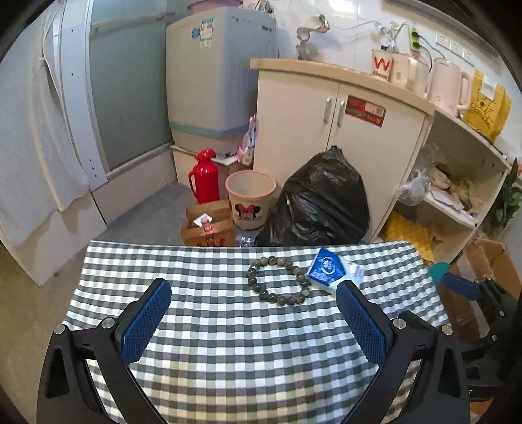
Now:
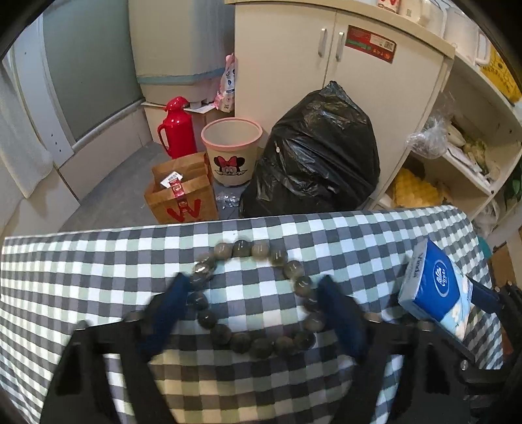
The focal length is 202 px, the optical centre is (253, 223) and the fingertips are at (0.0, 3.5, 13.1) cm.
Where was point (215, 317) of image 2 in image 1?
[260, 288]
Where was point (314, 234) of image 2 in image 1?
[306, 255]
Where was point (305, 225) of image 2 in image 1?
[302, 251]
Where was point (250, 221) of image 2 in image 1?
[275, 248]
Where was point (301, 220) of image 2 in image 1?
[300, 249]
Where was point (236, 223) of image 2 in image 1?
[269, 249]
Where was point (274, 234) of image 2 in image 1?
[287, 255]
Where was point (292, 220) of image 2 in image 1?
[296, 248]
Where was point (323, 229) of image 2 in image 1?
[310, 253]
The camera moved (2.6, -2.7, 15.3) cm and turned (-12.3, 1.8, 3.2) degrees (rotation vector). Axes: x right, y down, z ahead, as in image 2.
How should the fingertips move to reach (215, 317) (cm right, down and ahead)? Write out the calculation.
Same point in image 1: (260, 288)
Lens distortion: small
Without the rotation = (260, 288) rotated by (12.3, -1.8, -3.2) degrees = (256, 242)
Parallax in y = 242 - 317 = -75 px
Pixels from centre = 242 - 223 = 19 px
Depth = (focal length * move down - pixels from centre * move ahead) / parallax = (202 * (-2.7) - 19 * 15.3) / (-75) = (-545.4 - 290.7) / (-75) = -836.1 / (-75) = 11.1 cm
Right of the camera ≈ -2.3 cm
Down from the camera ≈ 5.6 cm
Offset = (right, down, depth) - fingertips = (-2.3, 5.6, 11.1) - (0.0, 3.5, 13.1) = (-2.3, 2.1, -2.0) cm
If I closed now, would that point be between the fingertips? maybe
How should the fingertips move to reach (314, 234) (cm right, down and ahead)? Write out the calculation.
Same point in image 1: (306, 255)
Lens distortion: small
Without the rotation = (306, 255) rotated by (12.3, -1.8, -3.2) degrees = (299, 209)
Parallax in y = 209 - 234 = -25 px
Pixels from centre = 209 - 223 = -14 px
Depth = (focal length * move down - pixels from centre * move ahead) / parallax = (202 * (-2.7) - (-14) * 15.3) / (-25) = (-545.4 - (-214.2)) / (-25) = -331.2 / (-25) = 13.2 cm
Right of the camera ≈ 4.2 cm
Down from the camera ≈ 0.7 cm
Offset = (right, down, depth) - fingertips = (4.2, 0.7, 13.2) - (0.0, 3.5, 13.1) = (4.2, -2.8, 0.1) cm
If I closed now, would that point be between the fingertips? no
